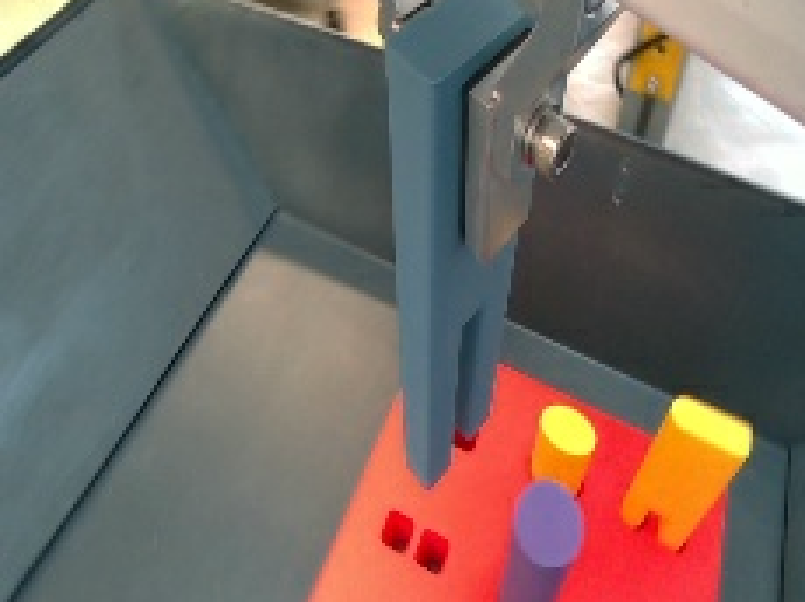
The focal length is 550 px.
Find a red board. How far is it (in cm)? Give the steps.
Position in the image: (407, 582)
Edges: (330, 558), (719, 558)
Apparent size = 719 − 330 = 389 px
Actual size ≈ 24.9 cm
Distance from the camera = focal length × actual size ÷ apparent size = 550 × 24.9 ÷ 389 = 35.2 cm
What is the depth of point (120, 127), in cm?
46.6
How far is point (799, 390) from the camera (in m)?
0.408
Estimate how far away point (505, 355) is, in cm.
47.7
